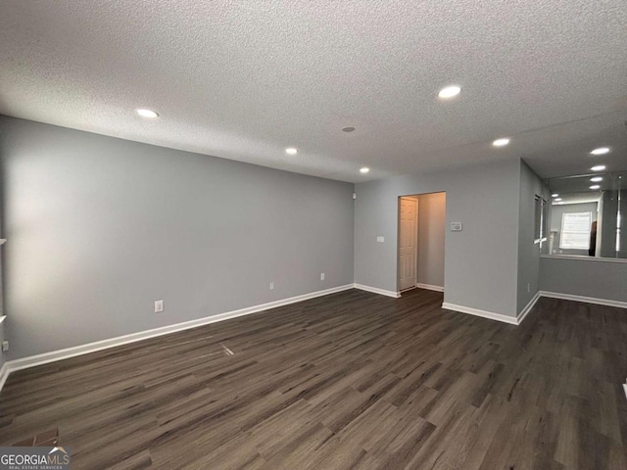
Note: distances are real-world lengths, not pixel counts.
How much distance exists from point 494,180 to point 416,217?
2.32 m

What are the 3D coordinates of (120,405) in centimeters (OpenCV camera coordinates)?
(-160, 142, 206)

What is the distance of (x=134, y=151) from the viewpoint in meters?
3.17

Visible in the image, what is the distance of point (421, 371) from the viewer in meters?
2.57

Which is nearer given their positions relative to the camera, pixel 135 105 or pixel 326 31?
pixel 326 31

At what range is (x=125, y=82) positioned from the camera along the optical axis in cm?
188

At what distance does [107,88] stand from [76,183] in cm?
145

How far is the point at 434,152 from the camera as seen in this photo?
352 centimetres

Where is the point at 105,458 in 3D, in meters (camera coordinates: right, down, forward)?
(-1.32, 1.42, 1.58)

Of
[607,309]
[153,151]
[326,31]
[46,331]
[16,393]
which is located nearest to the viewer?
[326,31]

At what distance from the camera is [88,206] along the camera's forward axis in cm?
287

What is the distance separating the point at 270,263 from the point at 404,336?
97.4 inches

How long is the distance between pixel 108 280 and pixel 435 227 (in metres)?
6.29

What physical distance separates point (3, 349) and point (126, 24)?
3.25 m

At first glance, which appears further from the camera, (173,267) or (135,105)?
(173,267)

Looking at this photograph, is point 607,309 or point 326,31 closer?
point 326,31

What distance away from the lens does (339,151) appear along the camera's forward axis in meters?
3.49

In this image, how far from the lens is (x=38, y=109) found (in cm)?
231

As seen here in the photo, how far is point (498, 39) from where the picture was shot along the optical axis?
140 cm

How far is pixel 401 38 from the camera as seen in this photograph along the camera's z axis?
1.41 meters

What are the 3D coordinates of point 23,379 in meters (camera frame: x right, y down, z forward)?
(-2.79, 1.39, 2.39)

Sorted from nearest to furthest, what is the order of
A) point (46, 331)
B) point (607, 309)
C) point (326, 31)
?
point (326, 31)
point (46, 331)
point (607, 309)

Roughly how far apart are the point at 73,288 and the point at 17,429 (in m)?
1.39
